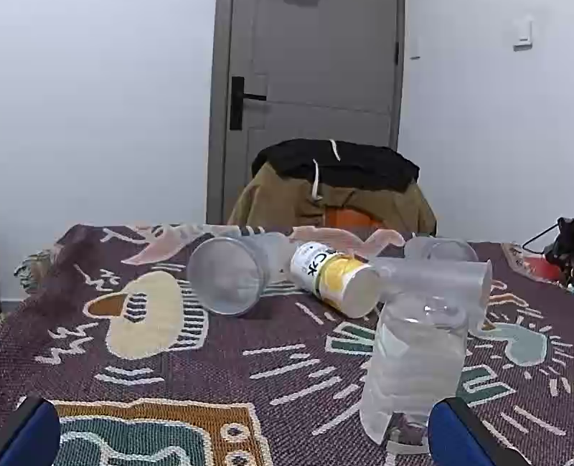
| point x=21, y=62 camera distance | 62.1 in. |
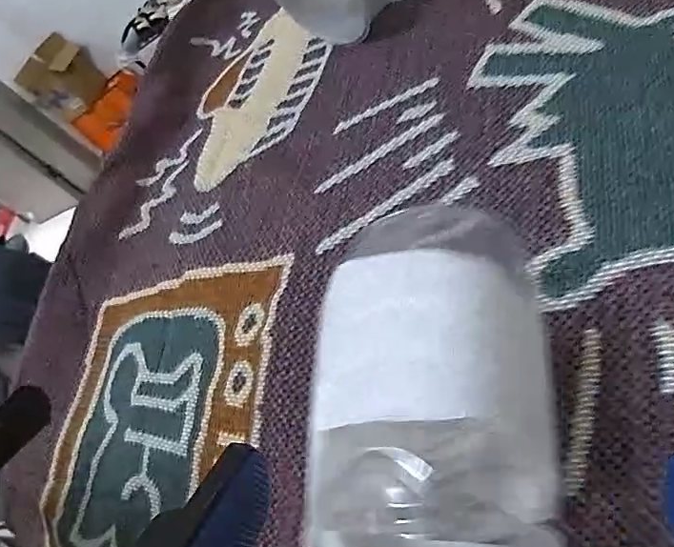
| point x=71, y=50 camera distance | 92.5 in. |
